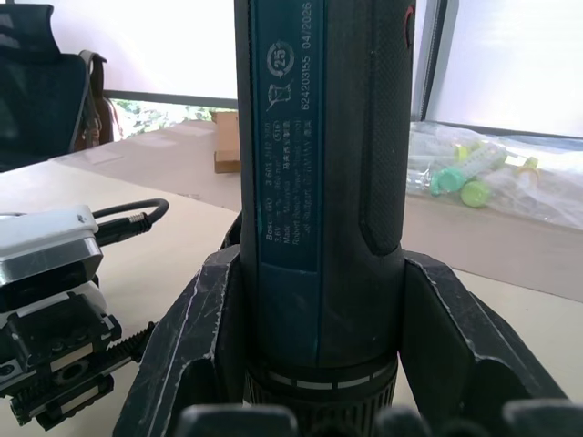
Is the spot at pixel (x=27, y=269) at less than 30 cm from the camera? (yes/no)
yes

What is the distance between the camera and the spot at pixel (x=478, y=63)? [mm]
795 mm

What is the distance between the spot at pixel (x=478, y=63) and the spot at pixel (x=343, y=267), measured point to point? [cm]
90.8 cm

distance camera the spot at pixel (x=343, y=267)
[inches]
2.7 in

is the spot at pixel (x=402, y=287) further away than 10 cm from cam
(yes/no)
no

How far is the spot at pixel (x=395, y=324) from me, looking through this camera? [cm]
7.9 cm

